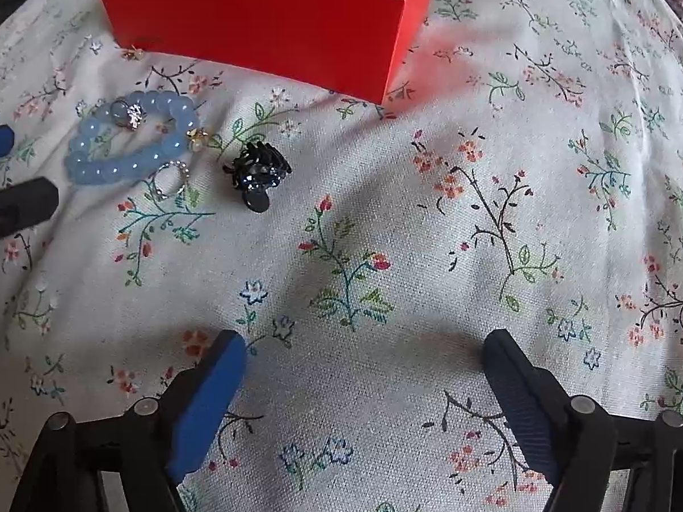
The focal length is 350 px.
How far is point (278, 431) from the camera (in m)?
0.10
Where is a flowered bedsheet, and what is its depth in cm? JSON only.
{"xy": [574, 171], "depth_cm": 14.8}
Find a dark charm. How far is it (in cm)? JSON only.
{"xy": [258, 169], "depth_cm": 12.0}
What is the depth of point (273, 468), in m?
0.09
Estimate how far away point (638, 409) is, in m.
0.10
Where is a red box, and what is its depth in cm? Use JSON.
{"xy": [341, 38], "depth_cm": 12.4}
